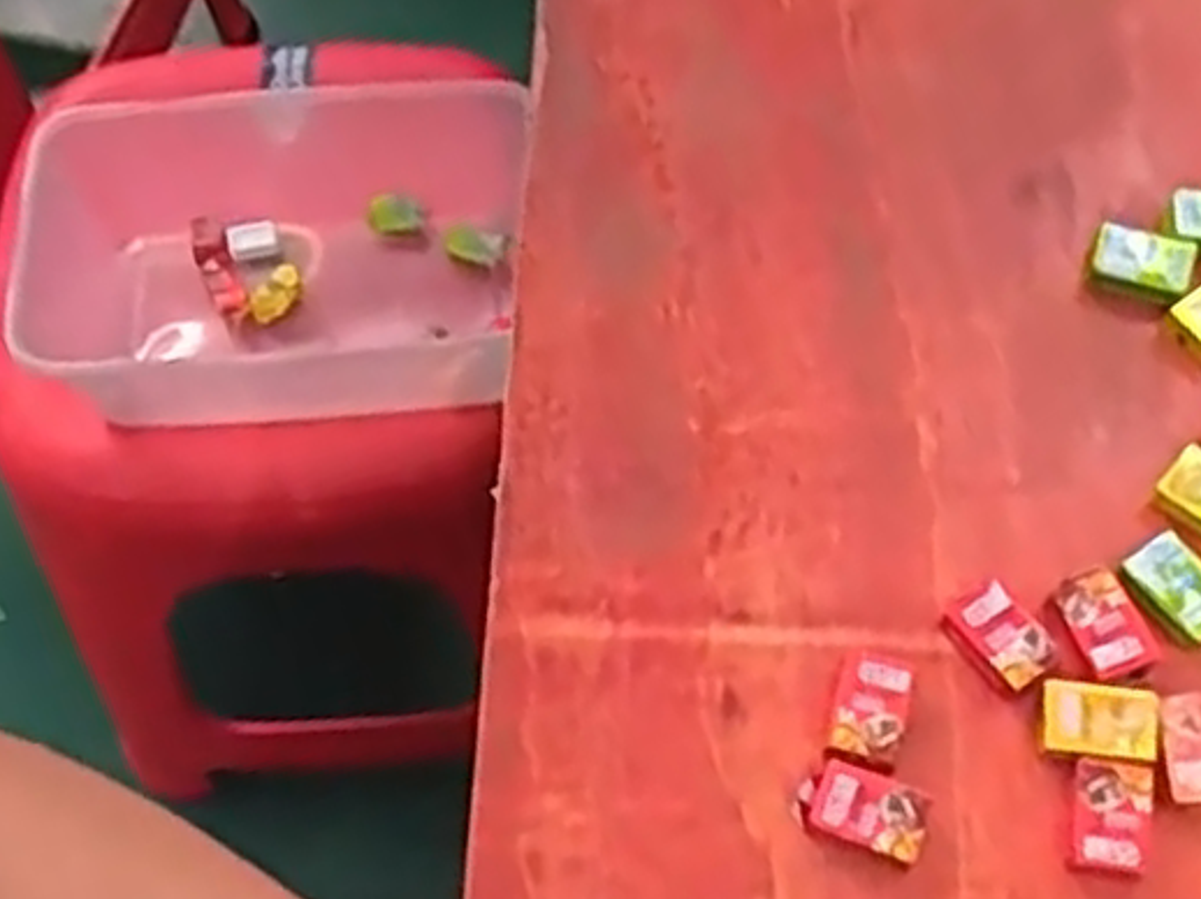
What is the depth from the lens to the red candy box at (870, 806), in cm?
33.2
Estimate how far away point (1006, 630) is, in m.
0.344
